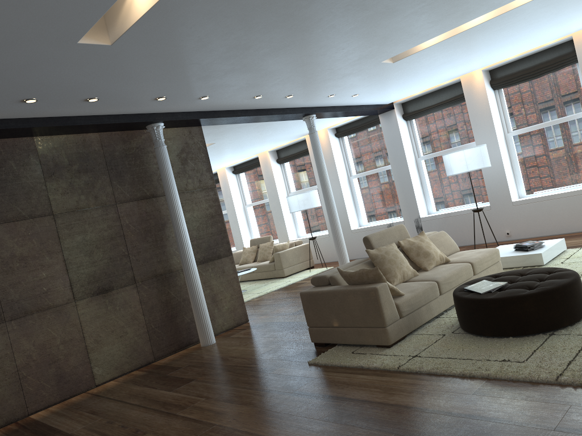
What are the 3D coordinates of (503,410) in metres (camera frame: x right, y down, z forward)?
(1.25, 1.13, 2.96)

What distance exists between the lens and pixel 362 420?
326cm

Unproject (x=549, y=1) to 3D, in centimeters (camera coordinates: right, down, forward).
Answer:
(285, -238, 556)

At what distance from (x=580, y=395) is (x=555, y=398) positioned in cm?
13

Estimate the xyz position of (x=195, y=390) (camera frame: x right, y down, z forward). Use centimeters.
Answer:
(-90, 162, 472)

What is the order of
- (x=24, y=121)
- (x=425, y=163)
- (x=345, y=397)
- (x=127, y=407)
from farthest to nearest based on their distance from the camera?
(x=425, y=163), (x=24, y=121), (x=127, y=407), (x=345, y=397)

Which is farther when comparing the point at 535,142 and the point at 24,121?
the point at 535,142

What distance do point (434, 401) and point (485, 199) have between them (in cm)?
682

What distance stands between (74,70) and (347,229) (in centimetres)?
793

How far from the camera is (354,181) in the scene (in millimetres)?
11403

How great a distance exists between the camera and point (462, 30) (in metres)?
5.92

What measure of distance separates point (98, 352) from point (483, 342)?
4.14 meters

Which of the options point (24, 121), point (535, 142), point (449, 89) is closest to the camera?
point (24, 121)

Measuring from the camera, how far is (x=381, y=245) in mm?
5787

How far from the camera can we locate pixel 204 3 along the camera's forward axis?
140 inches

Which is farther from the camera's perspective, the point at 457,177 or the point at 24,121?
the point at 457,177

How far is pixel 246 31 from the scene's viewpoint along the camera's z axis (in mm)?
4274

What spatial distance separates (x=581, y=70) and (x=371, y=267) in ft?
16.3

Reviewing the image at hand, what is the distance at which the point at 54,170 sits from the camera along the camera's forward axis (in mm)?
5733

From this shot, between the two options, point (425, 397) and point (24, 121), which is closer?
point (425, 397)

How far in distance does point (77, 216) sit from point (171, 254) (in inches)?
50.7

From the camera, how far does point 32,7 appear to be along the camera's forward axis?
3.05m

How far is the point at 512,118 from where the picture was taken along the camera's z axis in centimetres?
880
